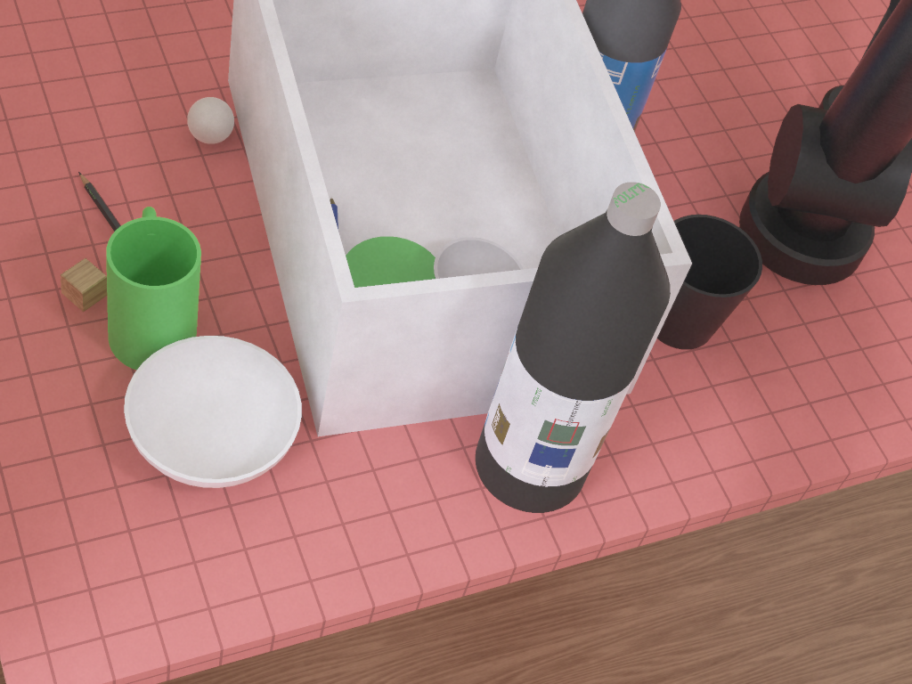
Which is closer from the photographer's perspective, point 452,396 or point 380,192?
point 452,396

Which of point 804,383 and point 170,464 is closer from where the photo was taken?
point 170,464

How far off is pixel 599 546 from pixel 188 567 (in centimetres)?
30.8

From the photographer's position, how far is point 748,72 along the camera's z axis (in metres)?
1.486

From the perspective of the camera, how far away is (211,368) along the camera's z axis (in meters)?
1.159

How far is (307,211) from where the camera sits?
1.095 metres

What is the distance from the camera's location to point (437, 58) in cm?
139.1

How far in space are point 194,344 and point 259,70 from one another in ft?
0.756

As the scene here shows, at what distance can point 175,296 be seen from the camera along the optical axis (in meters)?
1.098

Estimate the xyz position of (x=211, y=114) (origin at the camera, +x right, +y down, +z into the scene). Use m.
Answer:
(-0.206, -0.192, 1.282)

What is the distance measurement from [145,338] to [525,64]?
43.5cm

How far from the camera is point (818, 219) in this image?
1.300 m

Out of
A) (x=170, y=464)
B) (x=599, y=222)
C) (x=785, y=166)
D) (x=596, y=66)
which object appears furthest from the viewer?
(x=785, y=166)

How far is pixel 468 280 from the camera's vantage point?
105.2 cm

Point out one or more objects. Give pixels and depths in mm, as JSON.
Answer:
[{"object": "cup", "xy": [713, 272], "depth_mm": 1272}, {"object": "ball", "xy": [210, 120], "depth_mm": 1282}]

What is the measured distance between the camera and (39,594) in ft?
3.428

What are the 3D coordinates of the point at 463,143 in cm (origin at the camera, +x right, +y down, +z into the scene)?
(0.7, -17.7, 136.0)

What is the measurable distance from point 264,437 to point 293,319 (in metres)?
0.106
